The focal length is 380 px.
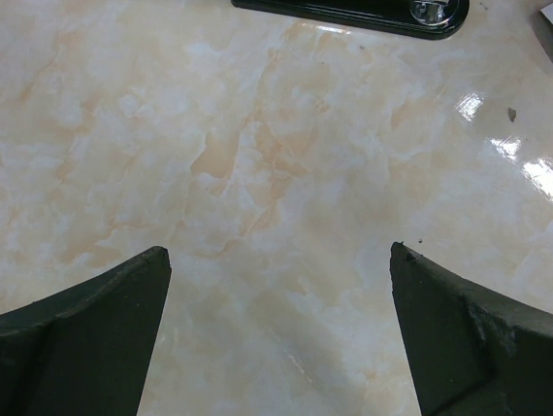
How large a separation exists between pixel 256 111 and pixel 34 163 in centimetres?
18.1

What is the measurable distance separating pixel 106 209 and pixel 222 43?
0.479 feet

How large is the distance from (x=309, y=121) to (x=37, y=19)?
0.771 feet

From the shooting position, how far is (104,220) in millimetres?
277

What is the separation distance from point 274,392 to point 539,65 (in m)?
0.260

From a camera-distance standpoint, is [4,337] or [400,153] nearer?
[4,337]

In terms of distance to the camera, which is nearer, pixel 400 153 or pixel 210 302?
pixel 400 153

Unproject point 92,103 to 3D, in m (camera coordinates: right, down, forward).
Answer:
(-0.139, -0.079, 0.283)

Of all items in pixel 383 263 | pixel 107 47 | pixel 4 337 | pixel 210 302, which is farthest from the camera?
pixel 107 47

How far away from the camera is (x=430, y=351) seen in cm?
10.7

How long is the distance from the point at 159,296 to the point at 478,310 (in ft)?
0.340

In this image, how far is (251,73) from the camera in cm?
25.9

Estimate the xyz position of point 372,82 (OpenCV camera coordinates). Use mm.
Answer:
(61, -81, 243)

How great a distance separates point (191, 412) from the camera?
0.259m

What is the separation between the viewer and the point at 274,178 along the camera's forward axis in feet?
0.830

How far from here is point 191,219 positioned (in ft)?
0.864

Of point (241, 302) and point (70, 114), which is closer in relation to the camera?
point (241, 302)

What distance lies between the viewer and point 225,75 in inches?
10.33

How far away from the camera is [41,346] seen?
7.1 centimetres

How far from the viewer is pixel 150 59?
274mm

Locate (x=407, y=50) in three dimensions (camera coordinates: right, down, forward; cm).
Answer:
(8.3, -10.0, 23.9)

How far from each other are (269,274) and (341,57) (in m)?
0.150

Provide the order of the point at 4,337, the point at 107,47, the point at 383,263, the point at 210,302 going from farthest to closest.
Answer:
the point at 107,47 > the point at 210,302 > the point at 383,263 > the point at 4,337
